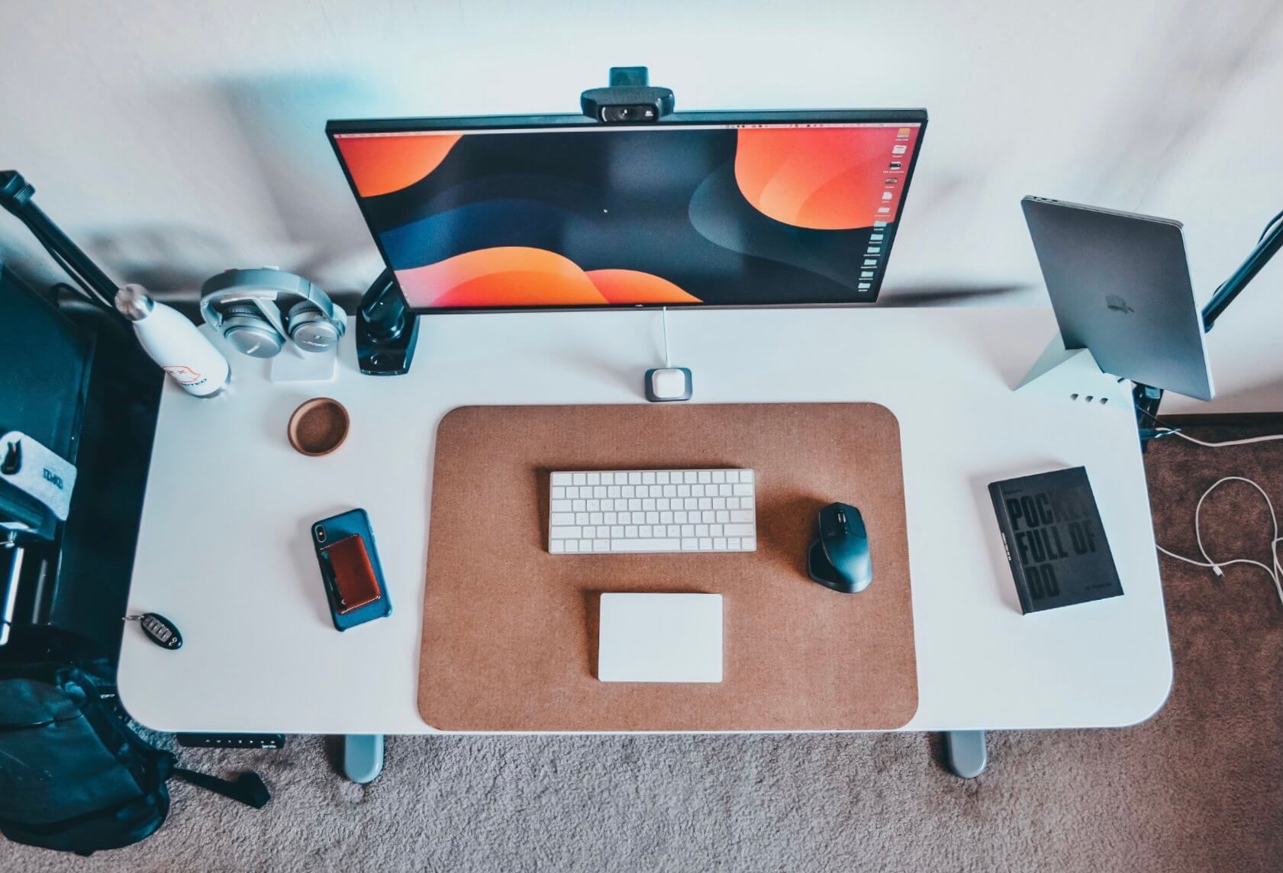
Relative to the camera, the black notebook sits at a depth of 1.34 metres.
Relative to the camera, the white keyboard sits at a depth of 1.37 metres.
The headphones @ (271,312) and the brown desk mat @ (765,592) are 0.78 metres apart.
